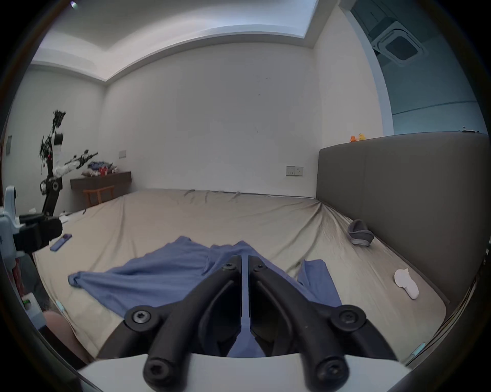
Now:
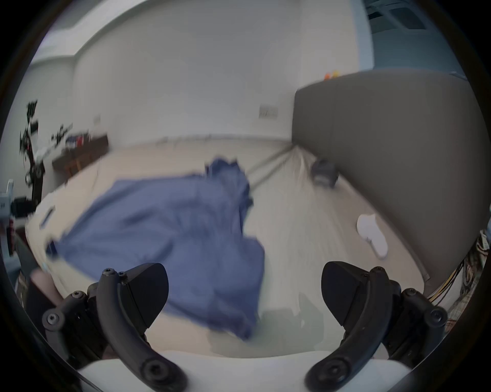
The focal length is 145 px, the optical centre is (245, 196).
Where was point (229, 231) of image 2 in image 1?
hidden
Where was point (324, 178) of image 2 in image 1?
[362, 240]
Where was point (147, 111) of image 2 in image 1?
[176, 158]
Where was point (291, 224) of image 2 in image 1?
[348, 287]
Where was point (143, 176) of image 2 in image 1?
[182, 232]
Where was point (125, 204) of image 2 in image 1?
[172, 265]
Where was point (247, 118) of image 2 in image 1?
[274, 177]
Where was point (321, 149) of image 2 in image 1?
[350, 209]
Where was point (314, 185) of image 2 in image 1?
[354, 246]
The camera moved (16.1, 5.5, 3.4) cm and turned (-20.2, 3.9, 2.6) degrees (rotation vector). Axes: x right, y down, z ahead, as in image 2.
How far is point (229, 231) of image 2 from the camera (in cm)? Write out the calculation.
Same point in image 1: hidden, so can't triangulate
Depth by eye ≈ 31.8 cm
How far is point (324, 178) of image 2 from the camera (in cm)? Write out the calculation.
Same point in image 1: (362, 240)
Lens distortion: too large to triangulate
Depth by eye ≈ 49.7 cm
